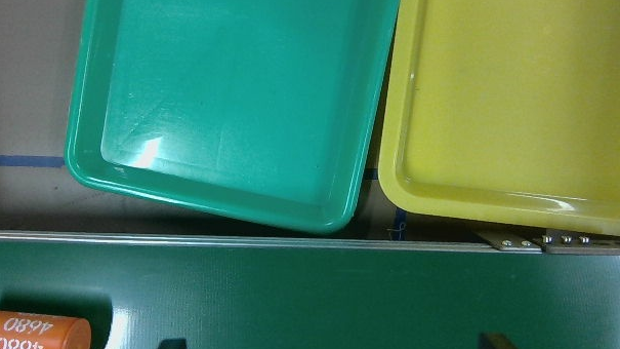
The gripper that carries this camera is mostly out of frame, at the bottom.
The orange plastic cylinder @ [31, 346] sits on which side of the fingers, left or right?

Left

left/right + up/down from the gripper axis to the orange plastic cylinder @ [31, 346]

Left by 19.8 centimetres and down by 8.3 centimetres

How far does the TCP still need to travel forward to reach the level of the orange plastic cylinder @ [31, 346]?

Around 16.7 centimetres

